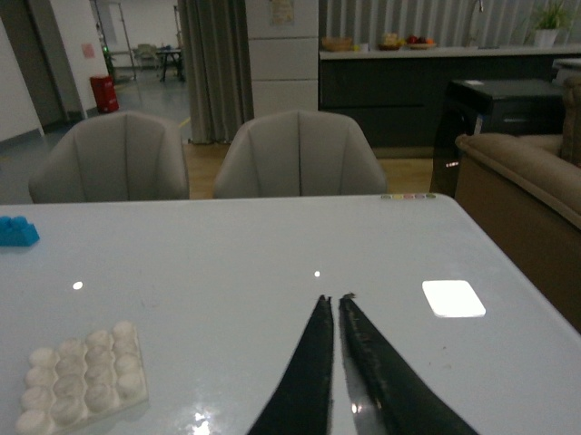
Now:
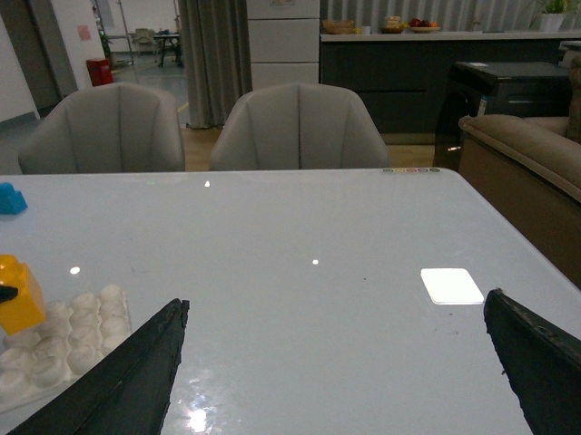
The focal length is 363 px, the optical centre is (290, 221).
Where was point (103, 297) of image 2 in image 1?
[115, 334]
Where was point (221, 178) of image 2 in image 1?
[224, 205]
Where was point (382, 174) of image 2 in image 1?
[380, 201]
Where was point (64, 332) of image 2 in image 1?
[81, 370]
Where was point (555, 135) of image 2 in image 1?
[549, 155]
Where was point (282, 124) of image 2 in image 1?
[283, 151]
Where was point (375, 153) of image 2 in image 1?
[373, 178]
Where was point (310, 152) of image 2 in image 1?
[311, 177]
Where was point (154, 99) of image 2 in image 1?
[159, 127]
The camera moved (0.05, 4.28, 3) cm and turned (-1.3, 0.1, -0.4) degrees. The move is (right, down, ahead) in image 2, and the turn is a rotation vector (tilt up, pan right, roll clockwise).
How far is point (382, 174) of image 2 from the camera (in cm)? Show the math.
Match in image 1: (380, 201)
Lens distortion: small
Corrected for the turn = (380, 201) rotated by (1.3, -0.1, 0.4) degrees = (380, 193)
Parallax in y = 193 - 174 = 19 px
Pixels from centre = 193 - 221 = -28 px
Depth = (focal length * move down - pixels from centre * move ahead) / parallax = (363 * 4.28 - (-28) * 3) / 19 = (1553.64 - (-84)) / 19 = 1637.64 / 19 = 86.2 cm
